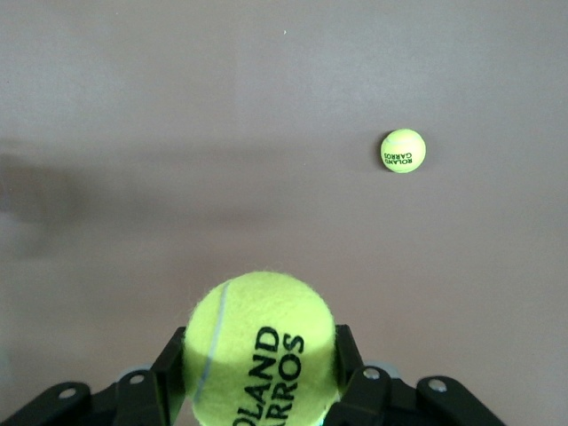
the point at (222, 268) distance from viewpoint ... 65 cm.
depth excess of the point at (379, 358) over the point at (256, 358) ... 58 cm.
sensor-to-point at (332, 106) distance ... 56 cm.
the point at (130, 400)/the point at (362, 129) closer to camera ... The point at (130, 400).
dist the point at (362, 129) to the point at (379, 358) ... 46 cm.
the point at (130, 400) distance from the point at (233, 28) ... 56 cm.
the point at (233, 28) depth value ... 53 cm.
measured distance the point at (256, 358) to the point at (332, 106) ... 50 cm.
